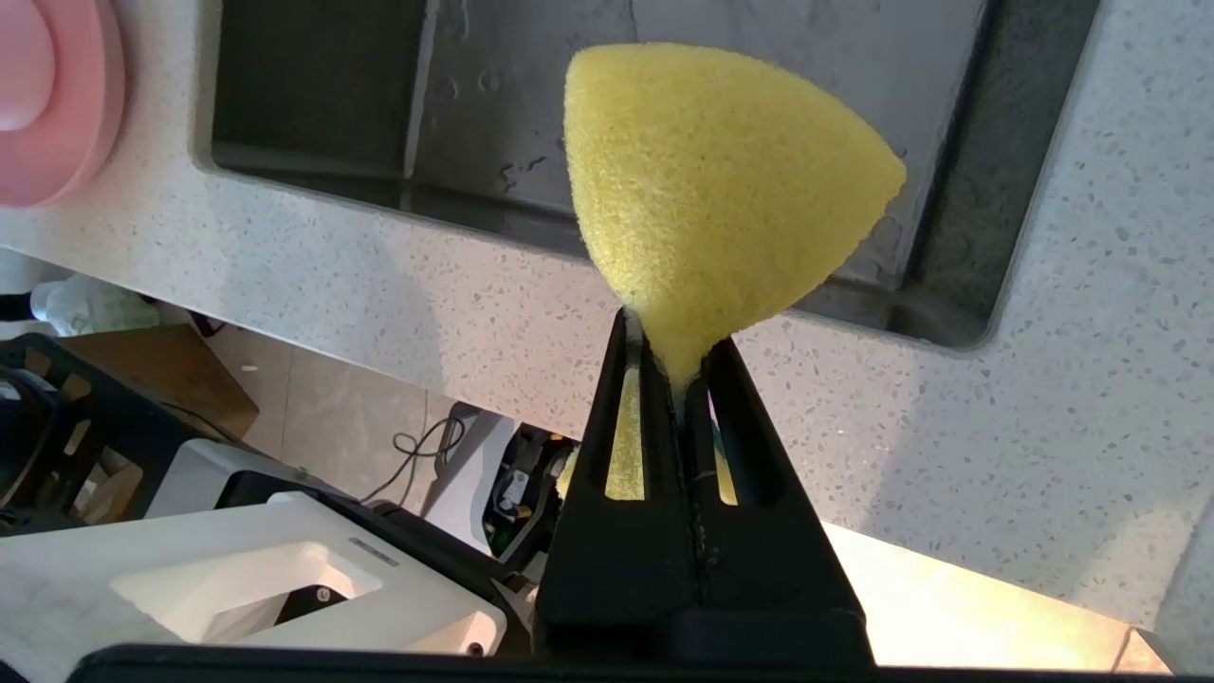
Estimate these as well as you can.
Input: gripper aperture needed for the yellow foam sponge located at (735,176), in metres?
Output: 0.050 m.
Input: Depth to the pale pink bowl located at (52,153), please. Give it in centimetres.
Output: 44.5 cm.
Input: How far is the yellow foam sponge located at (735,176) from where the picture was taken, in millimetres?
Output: 103 mm.
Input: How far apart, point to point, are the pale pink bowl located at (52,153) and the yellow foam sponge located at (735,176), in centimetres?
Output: 55.8 cm.
